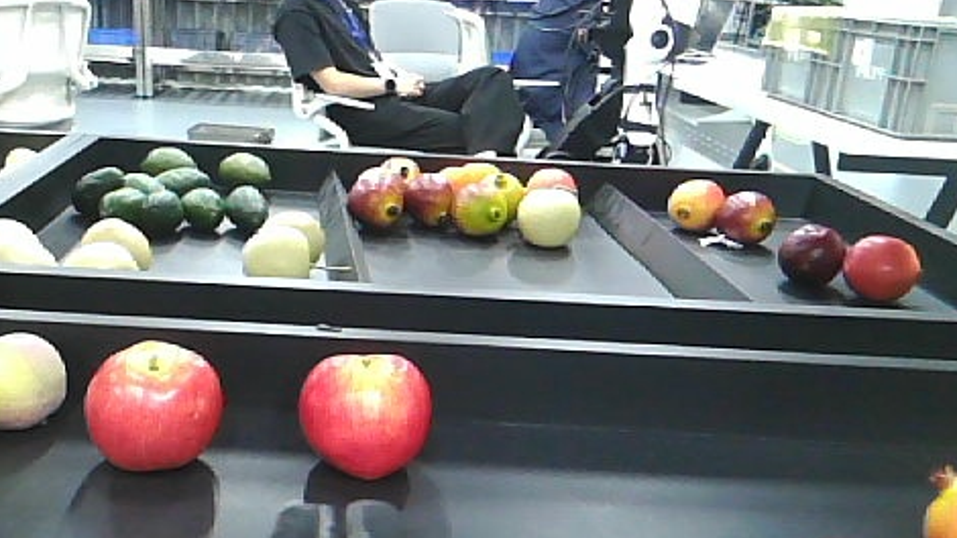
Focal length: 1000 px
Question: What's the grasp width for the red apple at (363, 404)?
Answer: Approximately 9.5 centimeters.

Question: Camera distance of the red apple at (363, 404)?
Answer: Approximately 71.0 centimeters.

